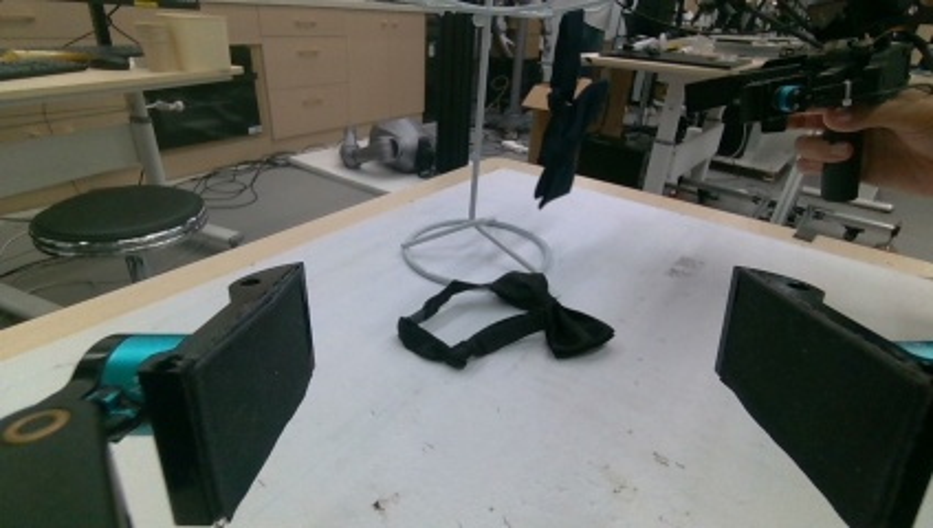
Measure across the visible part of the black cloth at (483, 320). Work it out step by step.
Actual span ≈ 12.9 cm
Edges: (398, 329), (578, 311)
Span in pixels = √((578 - 398)² + (329 - 311)²) = 181 px
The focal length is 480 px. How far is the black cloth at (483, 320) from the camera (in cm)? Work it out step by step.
Distance from the camera = focal length · actual span / span in pixels = 480 · 12.9 / 181 = 34.2 cm
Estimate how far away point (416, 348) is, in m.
0.316
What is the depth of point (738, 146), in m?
3.002
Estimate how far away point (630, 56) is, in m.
1.920
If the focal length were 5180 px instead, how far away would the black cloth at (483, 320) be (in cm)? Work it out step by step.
Distance from the camera = focal length · actual span / span in pixels = 5180 · 12.9 / 181 = 369.2 cm
